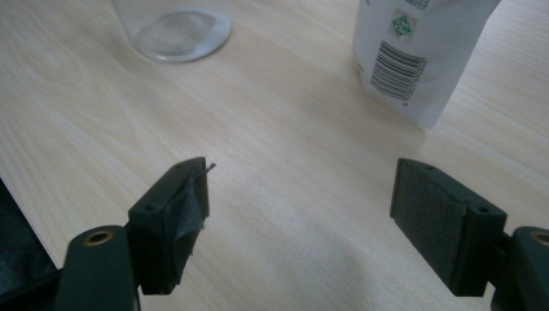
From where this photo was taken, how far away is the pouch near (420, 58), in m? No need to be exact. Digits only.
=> 0.14
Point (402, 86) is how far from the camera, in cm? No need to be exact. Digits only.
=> 15
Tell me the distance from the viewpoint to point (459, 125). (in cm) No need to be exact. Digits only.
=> 17
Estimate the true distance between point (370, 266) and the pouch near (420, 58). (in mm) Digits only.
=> 101
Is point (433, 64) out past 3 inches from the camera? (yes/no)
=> yes
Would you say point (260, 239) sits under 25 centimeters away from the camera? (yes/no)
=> yes
